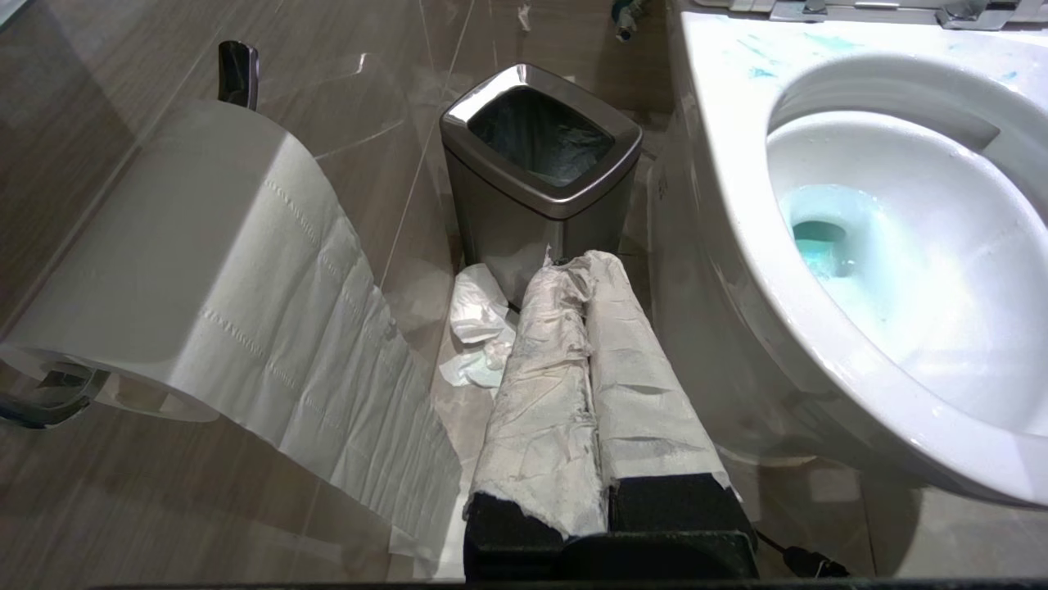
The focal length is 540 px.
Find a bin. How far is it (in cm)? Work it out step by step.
Location: (540, 144)
Edges: (458, 219), (630, 119)
Size in the image = √((630 - 458)² + (219 - 119)²) = 199 px
Physical size ≈ 27.3 cm
Depth = focal length × physical size / size in the image = 540 × 27.3 / 199 = 74.1 cm
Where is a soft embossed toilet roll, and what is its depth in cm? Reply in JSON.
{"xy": [209, 297], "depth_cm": 16.4}
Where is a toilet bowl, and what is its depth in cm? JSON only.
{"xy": [849, 179], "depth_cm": 62.5}
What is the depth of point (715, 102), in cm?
50.0
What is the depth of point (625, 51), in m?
1.019
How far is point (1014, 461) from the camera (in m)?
0.319
